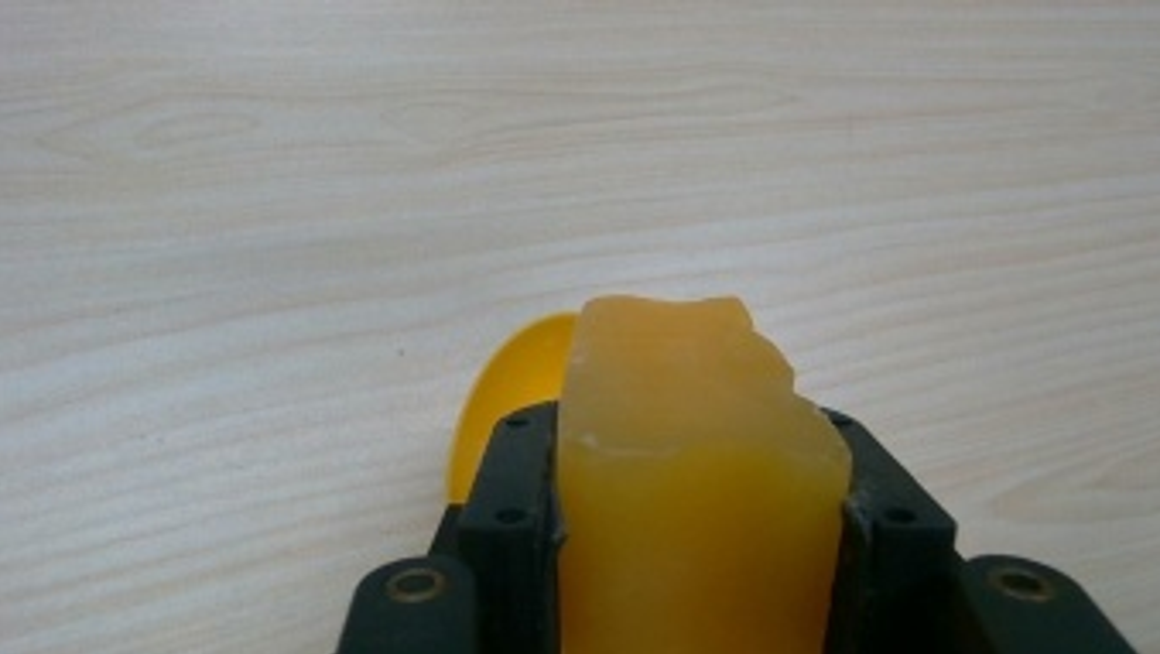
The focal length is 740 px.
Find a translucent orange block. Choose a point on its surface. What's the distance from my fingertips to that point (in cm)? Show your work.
Where the fingertips would meet: at (680, 453), depth ≈ 11.2 cm
Translucent orange block: at (699, 453), depth ≈ 7.5 cm
Forward = object depth − fingertip depth = 7.5 − 11.2 = -3.7 cm
Right of the fingertips ≈ -0.2 cm
Down from the fingertips ≈ -0.2 cm
Total distance = √(forward² + right² + down²) = √((-3.7)² + (-0.2)² + (-0.2)²) = 3.7 cm
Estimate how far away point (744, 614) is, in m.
0.079
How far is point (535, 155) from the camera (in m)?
0.249
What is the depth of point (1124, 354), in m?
0.295
